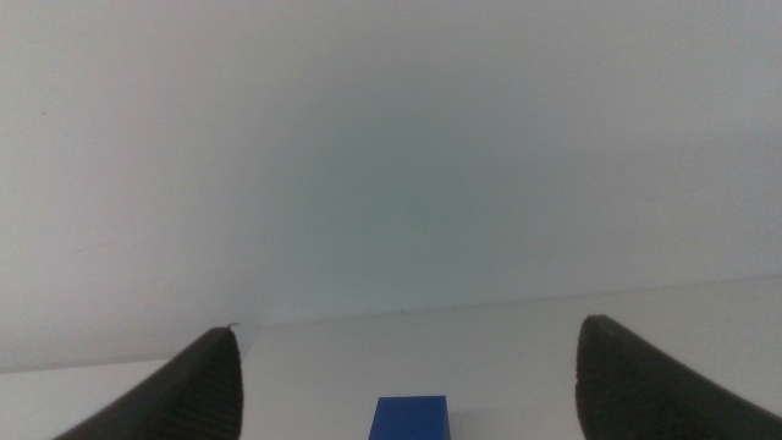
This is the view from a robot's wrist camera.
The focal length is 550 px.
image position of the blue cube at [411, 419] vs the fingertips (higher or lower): Lower.
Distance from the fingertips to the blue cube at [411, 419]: 11 inches.
